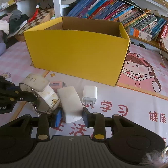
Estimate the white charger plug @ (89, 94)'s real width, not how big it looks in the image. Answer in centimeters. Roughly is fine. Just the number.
3
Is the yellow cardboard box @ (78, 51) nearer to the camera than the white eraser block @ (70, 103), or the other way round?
white eraser block
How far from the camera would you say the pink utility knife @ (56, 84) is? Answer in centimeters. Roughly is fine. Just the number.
21
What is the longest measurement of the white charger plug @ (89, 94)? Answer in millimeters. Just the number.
37
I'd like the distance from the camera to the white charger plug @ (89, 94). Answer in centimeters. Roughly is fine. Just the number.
17
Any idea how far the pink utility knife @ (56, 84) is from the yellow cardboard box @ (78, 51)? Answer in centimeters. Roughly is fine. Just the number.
8
